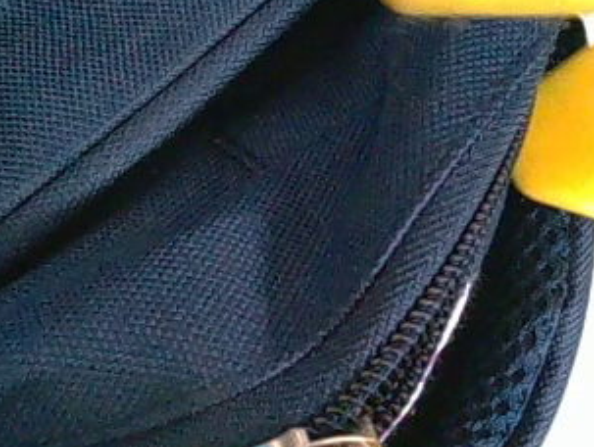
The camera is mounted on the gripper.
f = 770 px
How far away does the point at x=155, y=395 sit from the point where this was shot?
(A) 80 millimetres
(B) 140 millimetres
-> (A)
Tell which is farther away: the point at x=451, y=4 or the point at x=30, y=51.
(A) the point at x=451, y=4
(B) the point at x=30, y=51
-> (B)
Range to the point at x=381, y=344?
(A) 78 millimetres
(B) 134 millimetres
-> (A)
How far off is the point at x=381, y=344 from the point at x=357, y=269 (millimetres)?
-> 8 millimetres.
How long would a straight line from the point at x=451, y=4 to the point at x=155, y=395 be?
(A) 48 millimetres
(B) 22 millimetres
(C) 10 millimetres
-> (A)
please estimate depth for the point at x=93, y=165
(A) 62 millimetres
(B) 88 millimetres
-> (B)
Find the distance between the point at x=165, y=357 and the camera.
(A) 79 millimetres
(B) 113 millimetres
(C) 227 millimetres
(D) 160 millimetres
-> (A)
